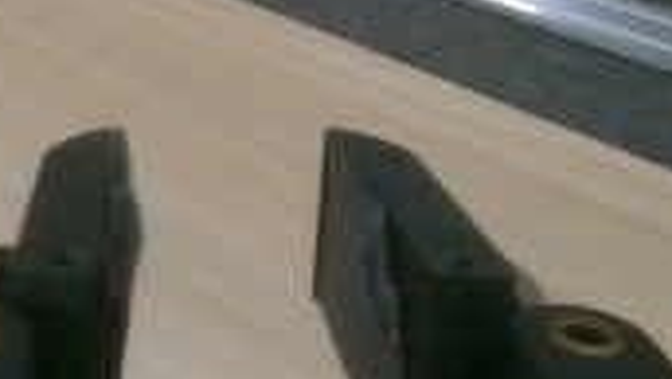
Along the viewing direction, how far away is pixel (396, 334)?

About 82 millimeters

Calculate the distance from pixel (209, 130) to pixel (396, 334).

About 253 millimeters

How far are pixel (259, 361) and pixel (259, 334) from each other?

About 9 millimeters

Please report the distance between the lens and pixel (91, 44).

About 339 millimeters

